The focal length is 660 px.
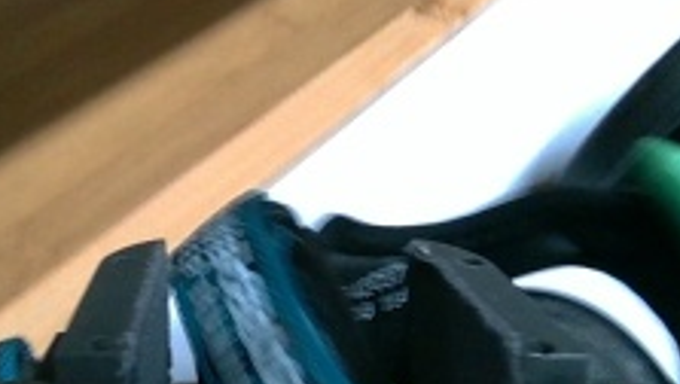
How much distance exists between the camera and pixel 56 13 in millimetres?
270

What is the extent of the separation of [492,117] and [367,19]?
0.068 m

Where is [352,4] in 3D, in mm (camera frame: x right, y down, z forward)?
(4, -80, 296)

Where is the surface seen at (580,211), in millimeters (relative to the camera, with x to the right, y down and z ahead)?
(59, 5, 177)

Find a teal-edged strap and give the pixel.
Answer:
(257, 327)

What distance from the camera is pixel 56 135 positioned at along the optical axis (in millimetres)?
223

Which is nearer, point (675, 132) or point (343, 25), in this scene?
point (675, 132)

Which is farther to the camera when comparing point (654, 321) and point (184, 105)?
point (184, 105)

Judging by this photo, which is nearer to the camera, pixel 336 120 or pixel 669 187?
pixel 669 187

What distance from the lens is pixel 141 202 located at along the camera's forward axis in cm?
20.8

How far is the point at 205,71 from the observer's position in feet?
0.839

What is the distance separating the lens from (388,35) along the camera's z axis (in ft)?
0.910

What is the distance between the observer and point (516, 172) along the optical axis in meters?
0.246

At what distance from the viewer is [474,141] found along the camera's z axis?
25.3 centimetres

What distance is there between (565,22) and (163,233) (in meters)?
0.209

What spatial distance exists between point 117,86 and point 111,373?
0.195 metres

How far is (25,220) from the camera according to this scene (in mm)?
197

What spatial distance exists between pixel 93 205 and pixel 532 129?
162 millimetres
